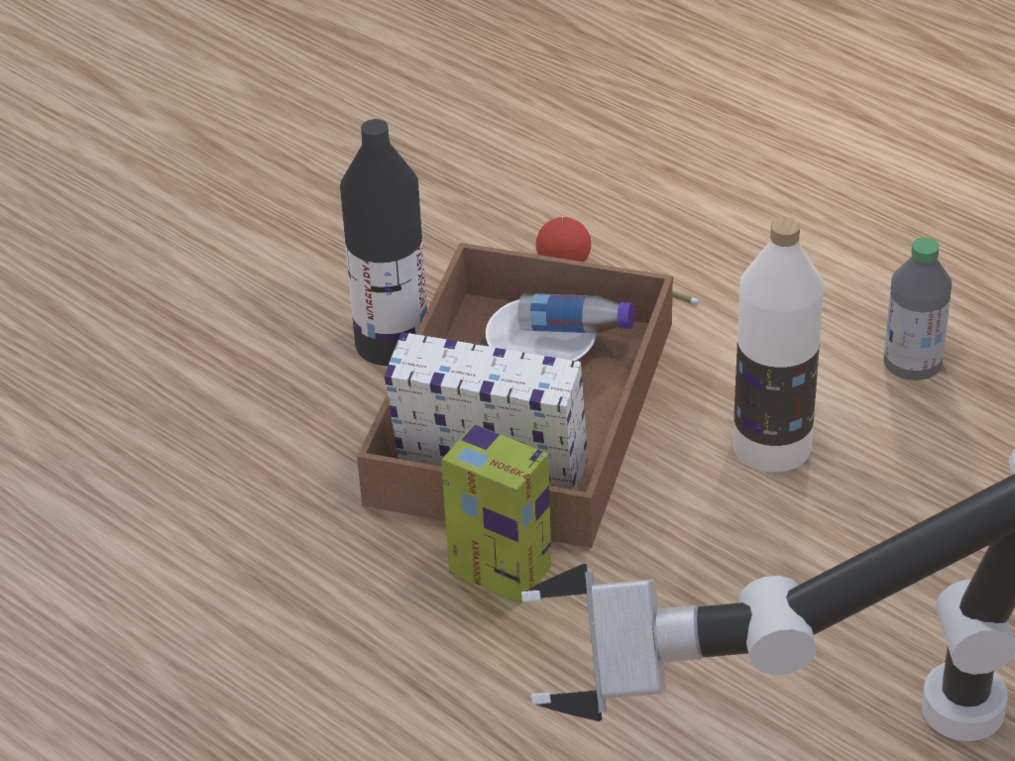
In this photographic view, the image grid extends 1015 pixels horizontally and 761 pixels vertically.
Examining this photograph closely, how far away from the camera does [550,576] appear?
8.267ft

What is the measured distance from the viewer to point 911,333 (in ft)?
8.82

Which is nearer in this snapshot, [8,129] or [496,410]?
[496,410]

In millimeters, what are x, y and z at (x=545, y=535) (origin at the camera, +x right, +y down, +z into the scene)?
(40, 162, 2486)

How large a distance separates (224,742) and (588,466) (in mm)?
533

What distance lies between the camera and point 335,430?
8.855 feet

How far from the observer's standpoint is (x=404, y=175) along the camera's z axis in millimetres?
2633

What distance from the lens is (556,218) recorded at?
2884mm

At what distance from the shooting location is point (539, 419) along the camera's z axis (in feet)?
8.19

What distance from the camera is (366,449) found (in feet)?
8.41

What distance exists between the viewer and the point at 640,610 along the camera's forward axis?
220.1 cm

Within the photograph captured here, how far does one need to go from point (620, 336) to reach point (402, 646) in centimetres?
53.6

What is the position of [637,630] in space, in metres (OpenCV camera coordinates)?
(0.121, 0.232, 2.200)

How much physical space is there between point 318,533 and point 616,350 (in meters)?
0.44

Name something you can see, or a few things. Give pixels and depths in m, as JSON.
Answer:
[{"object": "box", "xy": [497, 512], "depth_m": 2.419}]

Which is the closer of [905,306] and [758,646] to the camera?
[758,646]

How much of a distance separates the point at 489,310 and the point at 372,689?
1.966 feet

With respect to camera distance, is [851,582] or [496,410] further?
[496,410]
